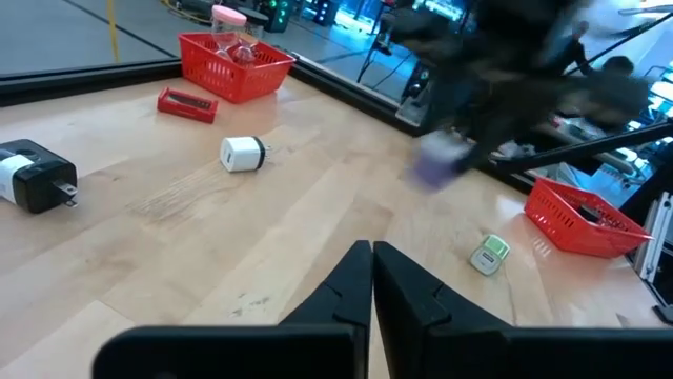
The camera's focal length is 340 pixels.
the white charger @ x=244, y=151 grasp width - 4.5 cm
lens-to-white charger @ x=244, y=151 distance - 32.8 cm
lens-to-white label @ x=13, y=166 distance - 20.5 cm
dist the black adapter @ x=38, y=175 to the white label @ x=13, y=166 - 1.3 cm
